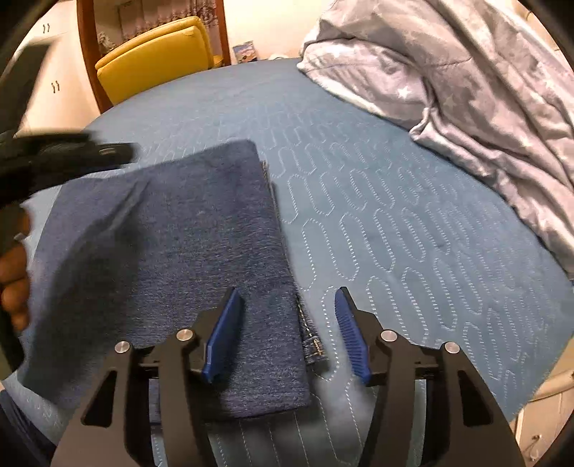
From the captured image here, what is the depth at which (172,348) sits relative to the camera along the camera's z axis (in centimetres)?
6.4

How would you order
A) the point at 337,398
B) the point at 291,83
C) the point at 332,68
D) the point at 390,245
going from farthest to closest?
1. the point at 291,83
2. the point at 332,68
3. the point at 390,245
4. the point at 337,398

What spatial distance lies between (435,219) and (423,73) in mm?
268

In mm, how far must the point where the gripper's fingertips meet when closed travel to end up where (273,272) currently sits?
19

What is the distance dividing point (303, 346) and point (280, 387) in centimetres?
2.8

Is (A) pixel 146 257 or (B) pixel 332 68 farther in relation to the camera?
(B) pixel 332 68

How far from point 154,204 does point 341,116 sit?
360 millimetres

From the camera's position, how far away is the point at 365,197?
225 millimetres

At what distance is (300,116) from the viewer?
37.2cm

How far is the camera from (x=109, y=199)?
0.604ft

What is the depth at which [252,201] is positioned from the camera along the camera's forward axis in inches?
6.40

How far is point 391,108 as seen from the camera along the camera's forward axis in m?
0.34

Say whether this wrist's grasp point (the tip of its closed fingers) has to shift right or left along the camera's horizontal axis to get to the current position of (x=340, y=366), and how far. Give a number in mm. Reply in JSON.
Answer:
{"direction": "right", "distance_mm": 34}

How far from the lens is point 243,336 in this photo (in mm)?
104

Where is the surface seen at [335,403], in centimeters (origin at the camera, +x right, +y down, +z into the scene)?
(3.1, 10.7, 11.1)

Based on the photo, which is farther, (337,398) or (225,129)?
(225,129)

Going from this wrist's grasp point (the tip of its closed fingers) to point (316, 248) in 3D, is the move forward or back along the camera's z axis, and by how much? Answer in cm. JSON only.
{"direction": "forward", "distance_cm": 5.8}

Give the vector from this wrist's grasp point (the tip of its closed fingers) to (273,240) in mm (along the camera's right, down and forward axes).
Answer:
(-10, -34, 14)

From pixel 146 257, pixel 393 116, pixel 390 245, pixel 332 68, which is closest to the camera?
pixel 146 257

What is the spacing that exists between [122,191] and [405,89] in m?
0.46

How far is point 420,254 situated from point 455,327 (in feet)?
0.25

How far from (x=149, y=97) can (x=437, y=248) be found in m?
1.27

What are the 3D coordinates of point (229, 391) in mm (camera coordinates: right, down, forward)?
(-27, 71, 82)

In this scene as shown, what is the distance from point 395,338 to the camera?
7.1cm

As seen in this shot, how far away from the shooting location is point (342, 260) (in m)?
0.18

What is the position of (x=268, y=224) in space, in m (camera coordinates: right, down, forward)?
(-0.013, -0.009, 0.151)

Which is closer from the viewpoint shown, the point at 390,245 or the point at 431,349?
the point at 431,349
